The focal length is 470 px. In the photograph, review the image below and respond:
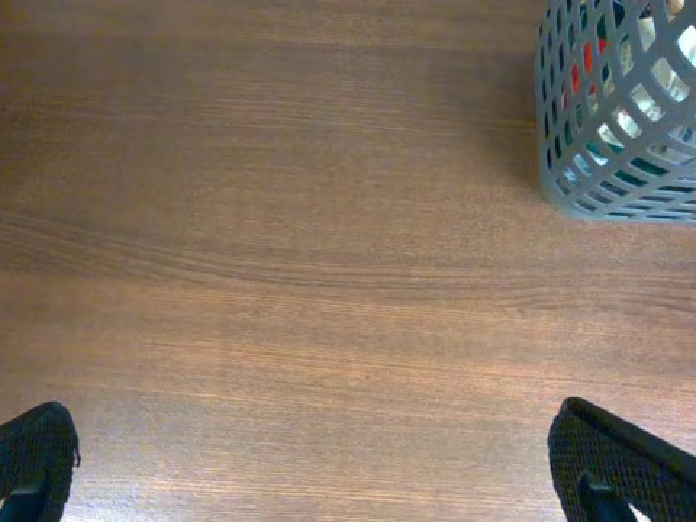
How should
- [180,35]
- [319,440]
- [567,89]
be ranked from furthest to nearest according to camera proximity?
[180,35], [319,440], [567,89]

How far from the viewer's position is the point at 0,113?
48.5cm

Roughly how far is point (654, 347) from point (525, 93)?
10.71 inches

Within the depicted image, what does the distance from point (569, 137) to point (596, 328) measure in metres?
0.17

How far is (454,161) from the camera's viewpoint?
0.47 metres

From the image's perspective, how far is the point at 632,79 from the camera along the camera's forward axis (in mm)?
277

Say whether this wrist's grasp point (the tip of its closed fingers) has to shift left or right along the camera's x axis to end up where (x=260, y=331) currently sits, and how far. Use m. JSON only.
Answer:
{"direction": "left", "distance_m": 0.075}

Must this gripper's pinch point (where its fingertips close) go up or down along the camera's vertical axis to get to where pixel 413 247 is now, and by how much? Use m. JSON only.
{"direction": "up", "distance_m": 0.047}

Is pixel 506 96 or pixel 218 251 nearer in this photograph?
pixel 218 251

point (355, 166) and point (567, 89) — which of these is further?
point (355, 166)

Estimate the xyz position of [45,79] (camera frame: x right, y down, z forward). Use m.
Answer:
(-0.332, -0.200, 0.496)

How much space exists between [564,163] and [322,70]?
26.2 cm

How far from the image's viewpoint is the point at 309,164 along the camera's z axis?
471 millimetres

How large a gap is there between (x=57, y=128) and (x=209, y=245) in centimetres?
21.8

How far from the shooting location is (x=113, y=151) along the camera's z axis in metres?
0.47

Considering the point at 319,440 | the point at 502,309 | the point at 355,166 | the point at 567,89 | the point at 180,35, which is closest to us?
the point at 567,89

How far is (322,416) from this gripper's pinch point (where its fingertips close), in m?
0.33

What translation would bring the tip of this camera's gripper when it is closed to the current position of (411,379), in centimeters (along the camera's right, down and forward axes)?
(6.1, 7.1, 32.5)

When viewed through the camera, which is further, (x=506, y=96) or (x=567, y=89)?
(x=506, y=96)

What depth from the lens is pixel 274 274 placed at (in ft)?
1.45

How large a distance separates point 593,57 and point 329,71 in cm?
26.2

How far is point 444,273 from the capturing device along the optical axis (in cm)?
44.5

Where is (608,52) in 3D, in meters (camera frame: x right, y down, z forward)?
(0.162, -0.130, 0.301)

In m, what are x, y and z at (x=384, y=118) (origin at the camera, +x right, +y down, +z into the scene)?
(0.037, -0.146, 0.484)

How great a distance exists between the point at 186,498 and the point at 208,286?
185 millimetres

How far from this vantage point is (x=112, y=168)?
1.539 feet

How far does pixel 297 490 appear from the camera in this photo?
1.299 ft
